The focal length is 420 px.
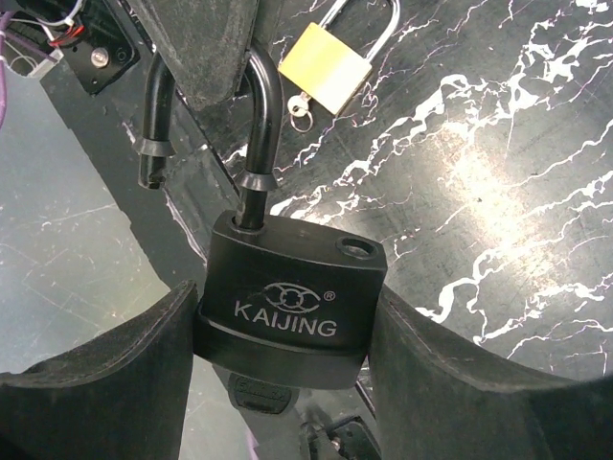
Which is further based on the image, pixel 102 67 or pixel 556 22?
pixel 102 67

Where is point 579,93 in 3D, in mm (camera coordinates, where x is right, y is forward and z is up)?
(211, 329, 106)

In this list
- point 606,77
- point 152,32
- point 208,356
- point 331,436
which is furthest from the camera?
point 331,436

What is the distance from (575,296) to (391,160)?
0.605 feet

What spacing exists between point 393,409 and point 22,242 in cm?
48.9

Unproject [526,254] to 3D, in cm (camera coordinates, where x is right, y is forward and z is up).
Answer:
(18.0, 34.7, -2.0)

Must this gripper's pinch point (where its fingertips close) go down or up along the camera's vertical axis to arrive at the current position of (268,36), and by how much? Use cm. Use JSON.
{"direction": "up", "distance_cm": 7.0}

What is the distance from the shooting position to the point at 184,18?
9.7cm

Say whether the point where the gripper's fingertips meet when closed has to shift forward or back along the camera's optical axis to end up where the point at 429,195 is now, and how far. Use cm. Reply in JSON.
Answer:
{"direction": "forward", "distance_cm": 21.0}

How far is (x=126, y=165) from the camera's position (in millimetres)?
418

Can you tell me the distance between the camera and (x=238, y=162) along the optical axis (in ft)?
1.286

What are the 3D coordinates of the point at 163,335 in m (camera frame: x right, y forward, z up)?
(-0.035, 0.100, -0.026)

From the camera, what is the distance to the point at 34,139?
0.440m

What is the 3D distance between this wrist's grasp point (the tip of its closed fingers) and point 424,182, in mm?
247

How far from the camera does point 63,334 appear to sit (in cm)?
45.3

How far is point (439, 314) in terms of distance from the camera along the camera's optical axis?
14.38 inches

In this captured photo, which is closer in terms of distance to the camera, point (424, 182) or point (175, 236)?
point (424, 182)

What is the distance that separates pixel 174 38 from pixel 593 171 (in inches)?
13.58

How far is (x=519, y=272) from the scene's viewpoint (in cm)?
34.9

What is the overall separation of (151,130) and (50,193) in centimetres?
40.0

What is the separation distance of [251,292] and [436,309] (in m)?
0.282

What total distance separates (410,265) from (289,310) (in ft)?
0.869

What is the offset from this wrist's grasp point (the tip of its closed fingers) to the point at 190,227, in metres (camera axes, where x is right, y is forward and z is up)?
(-0.102, 0.261, 0.021)

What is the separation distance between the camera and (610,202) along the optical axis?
1.086 ft

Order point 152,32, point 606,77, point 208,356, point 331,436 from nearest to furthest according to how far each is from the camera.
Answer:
1. point 152,32
2. point 208,356
3. point 606,77
4. point 331,436

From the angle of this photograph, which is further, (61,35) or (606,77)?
(61,35)

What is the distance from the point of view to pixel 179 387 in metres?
0.116
